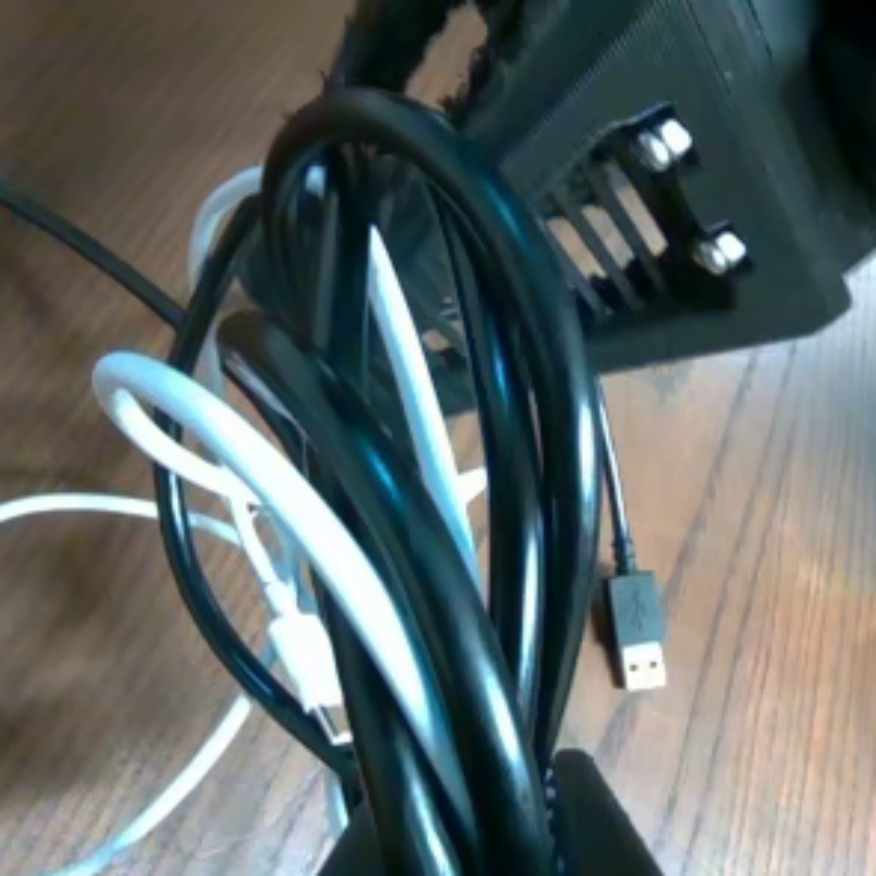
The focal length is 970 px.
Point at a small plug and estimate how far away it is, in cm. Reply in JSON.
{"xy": [636, 613], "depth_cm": 28.6}
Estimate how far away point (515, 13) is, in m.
0.113
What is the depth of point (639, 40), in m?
0.104
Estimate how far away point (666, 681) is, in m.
0.292
